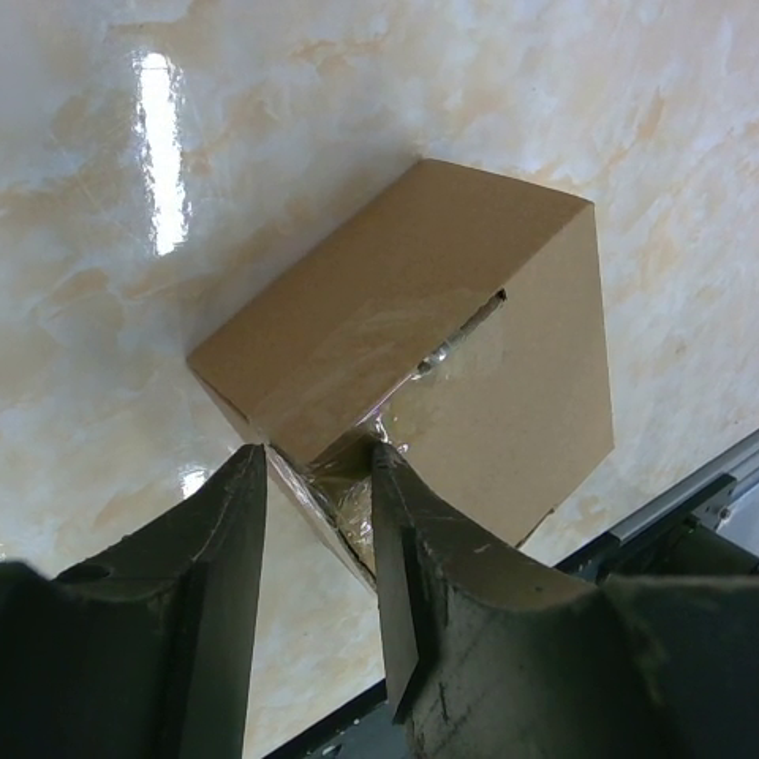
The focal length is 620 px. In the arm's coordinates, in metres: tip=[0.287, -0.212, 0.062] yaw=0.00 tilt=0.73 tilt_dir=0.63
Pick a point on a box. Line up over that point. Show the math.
Box: at (467, 264)
Going straight down, the gripper lands at: (315, 459)
Offset right in the image ≈ 0.046 m
Offset up in the image ≈ 0.040 m
Image right, in the arm's axes = (cos(yaw), sin(yaw)) = (cos(0.00), sin(0.00)) = (1.000, 0.000)
Image up, in the arm's axes = (-sin(yaw), cos(yaw)) = (0.000, 1.000)
Move = offset right × image right + offset up × image up = 0.046 × (1.000, 0.000) + 0.040 × (0.000, 1.000) = (0.046, 0.040) m
New position = tip + move = (0.287, -0.212) + (0.046, 0.040) = (0.333, -0.172) m
Length of the move = √(0.046² + 0.040²) = 0.061 m
Lined up to begin with (within 0.02 m)? 0.061 ≥ 0.02, so no
